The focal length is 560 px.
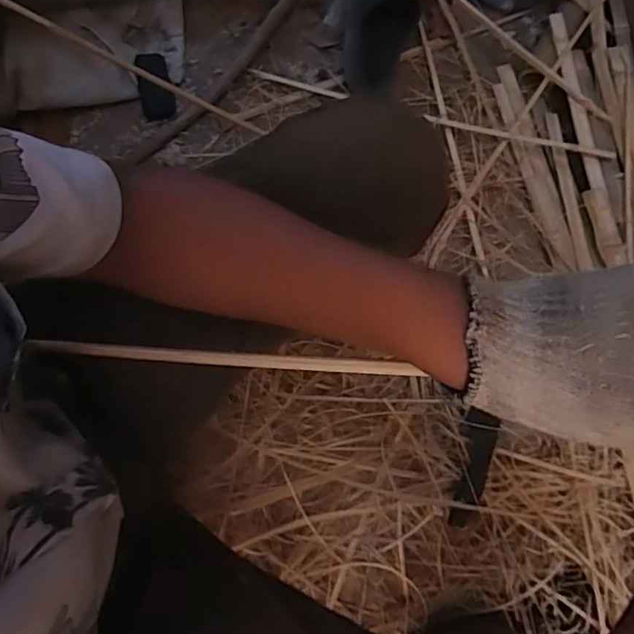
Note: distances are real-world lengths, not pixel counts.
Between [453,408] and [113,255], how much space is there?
0.555 m

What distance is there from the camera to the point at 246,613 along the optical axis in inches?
15.07

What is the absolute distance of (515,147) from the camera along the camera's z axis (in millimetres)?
920

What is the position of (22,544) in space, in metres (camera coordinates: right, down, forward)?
(-0.131, 0.099, 0.251)

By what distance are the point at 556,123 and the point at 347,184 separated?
0.715 m

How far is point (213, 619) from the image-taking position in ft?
1.233

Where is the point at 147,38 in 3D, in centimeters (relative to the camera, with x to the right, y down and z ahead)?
(-28.6, -47.2, 87.2)

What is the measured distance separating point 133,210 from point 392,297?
0.508ft

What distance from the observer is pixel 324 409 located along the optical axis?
73.5 centimetres

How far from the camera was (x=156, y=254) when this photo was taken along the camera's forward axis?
0.313 m

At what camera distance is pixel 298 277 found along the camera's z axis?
29.3cm

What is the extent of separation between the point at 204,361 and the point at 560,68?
83.4 centimetres

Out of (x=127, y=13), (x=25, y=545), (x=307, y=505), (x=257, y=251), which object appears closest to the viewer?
(x=25, y=545)

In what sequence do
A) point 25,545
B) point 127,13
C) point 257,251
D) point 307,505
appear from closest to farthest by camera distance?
point 25,545
point 257,251
point 307,505
point 127,13

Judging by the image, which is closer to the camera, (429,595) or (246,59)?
(429,595)

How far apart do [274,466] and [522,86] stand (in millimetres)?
744

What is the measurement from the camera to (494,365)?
259mm

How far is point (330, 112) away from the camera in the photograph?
372 millimetres

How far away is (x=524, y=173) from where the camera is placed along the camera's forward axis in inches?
35.99

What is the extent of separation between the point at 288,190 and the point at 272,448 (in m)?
0.430

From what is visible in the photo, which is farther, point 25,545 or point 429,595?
point 429,595

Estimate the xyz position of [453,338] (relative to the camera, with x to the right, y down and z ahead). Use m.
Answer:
(0.060, 0.008, 0.265)

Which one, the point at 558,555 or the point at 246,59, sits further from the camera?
the point at 246,59
